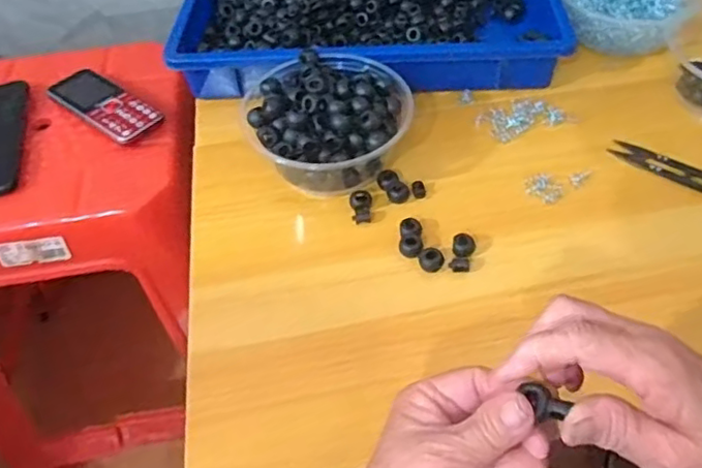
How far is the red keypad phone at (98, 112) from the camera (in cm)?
62.4
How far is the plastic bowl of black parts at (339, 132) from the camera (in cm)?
51.0
